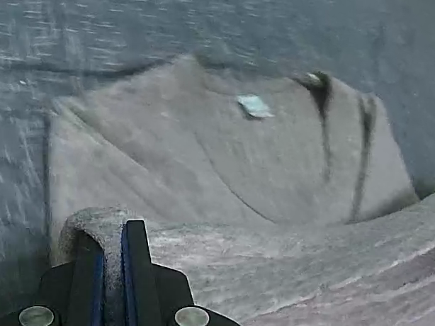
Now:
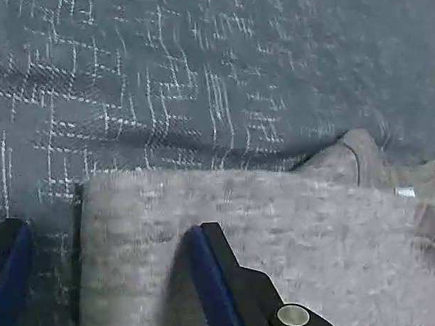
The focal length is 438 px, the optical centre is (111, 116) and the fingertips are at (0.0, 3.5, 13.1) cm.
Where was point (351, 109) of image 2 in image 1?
[187, 43]
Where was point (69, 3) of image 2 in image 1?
out of view
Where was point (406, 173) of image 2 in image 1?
[250, 85]
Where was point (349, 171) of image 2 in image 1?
[166, 81]
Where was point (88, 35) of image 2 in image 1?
out of view
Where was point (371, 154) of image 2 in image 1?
[196, 68]
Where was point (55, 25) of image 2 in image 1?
out of view
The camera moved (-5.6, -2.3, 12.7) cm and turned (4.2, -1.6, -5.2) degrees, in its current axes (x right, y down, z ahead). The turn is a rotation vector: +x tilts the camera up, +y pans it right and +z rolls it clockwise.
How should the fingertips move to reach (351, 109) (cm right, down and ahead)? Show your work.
Match in image 1: (187, 43)
Lens distortion: too large to triangulate
Estimated depth ~ 22.8 cm
Right of the camera ~ 14.0 cm
Down from the camera ~ -0.4 cm
Offset = (right, down, depth) - fingertips = (14.0, -0.4, 22.8) - (0.0, 3.5, 13.1) = (14.0, -3.9, 9.7) cm
Would the fingertips close on that exact spot? no
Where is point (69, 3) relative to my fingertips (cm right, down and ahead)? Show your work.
Match in image 1: out of view, so can't triangulate
Estimated depth ~ 16.2 cm
Right of the camera = (x - centre x) * depth / focal length = (69 - 111) * 16.2 / 438 = -1.6 cm
Down from the camera = (y - centre y) * depth / focal length = (3 - 116) * 16.2 / 438 = -4.2 cm
Offset = (right, down, depth) - fingertips = (-1.6, -4.2, 16.2) - (0.0, 3.5, 13.1) = (-1.6, -7.7, 3.1) cm
Would the fingertips close on that exact spot? no
